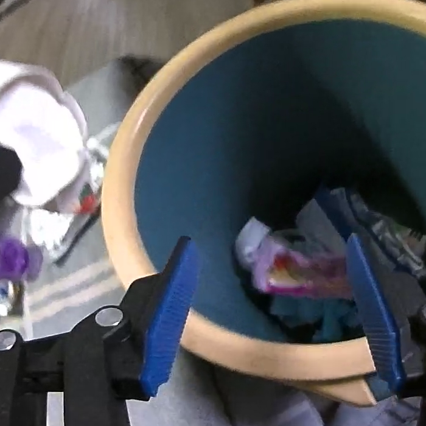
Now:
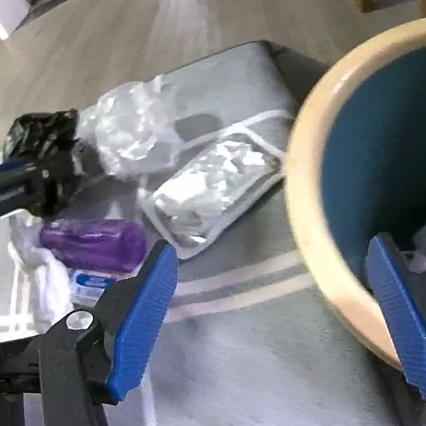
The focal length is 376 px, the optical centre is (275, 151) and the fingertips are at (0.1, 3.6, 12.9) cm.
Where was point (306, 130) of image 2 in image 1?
[117, 150]
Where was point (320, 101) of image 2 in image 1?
[133, 120]
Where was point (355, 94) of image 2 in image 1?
[171, 103]
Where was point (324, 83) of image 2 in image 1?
[139, 100]
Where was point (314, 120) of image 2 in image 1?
[125, 139]
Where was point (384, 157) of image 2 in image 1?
[236, 153]
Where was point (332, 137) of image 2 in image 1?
[148, 151]
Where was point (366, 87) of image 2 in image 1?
[185, 93]
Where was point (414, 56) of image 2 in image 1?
[236, 52]
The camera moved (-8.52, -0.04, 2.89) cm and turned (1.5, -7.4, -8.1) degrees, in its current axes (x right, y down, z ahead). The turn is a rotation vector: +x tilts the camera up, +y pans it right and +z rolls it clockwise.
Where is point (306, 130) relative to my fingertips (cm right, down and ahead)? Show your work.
In image 1: (117, 150)
Lens distortion: large, but it has little effect on this depth
With the camera's turn undone = (117, 150) rotated by (-1.5, 7.4, 8.1) degrees = (172, 142)
Shift in x = 172 - 306 = -134 px
Pixels from centre = 172 - 275 = -103 px
Depth = (focal length × move right - pixels from centre × move ahead) / shift = (376 × (-8.52) - (-103) × 2.89) / (-134) = (-3203.52 - (-297.67)) / (-134) = -2905.85 / (-134) = 21.7 cm
Right of the camera = (x - centre x) × depth / focal length = (306 - 275) × 21.7 / 376 = 1.8 cm
Down from the camera = (y - centre y) × depth / focal length = (130 - 151) × 21.7 / 376 = -1.2 cm
Offset = (right, down, depth) - fingertips = (1.8, -1.2, 21.7) - (0.1, 3.6, 12.9) = (1.7, -4.8, 8.8) cm
Between the fingers? no
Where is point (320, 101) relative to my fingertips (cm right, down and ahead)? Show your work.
In image 1: (133, 120)
Lens distortion: small
With the camera's turn undone = (133, 120) rotated by (-1.5, 7.4, 8.1) degrees = (191, 115)
Shift in x = 191 - 320 = -129 px
Pixels from centre = 191 - 275 = -84 px
Depth = (focal length × move right - pixels from centre × move ahead) / shift = (376 × (-8.52) - (-84) × 2.89) / (-129) = (-3203.52 - (-242.76)) / (-129) = -2960.76 / (-129) = 23.0 cm
Right of the camera = (x - centre x) × depth / focal length = (320 - 275) × 23.0 / 376 = 2.8 cm
Down from the camera = (y - centre y) × depth / focal length = (101 - 151) × 23.0 / 376 = -3.1 cm
Offset = (right, down, depth) - fingertips = (2.8, -3.1, 23.0) - (0.1, 3.6, 12.9) = (2.7, -6.7, 10.1) cm
Between the fingers? no
